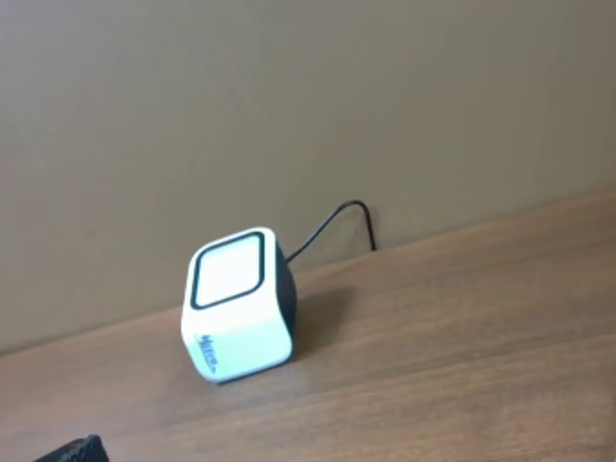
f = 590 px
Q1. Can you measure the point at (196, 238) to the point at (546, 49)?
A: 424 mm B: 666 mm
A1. A

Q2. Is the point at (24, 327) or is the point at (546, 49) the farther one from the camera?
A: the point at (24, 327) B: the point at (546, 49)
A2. A

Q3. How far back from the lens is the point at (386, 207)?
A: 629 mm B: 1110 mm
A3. A

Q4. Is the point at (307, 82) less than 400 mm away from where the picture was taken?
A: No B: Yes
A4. A

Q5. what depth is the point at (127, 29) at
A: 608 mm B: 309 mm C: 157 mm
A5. A

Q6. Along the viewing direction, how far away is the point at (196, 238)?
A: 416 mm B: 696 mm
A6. B

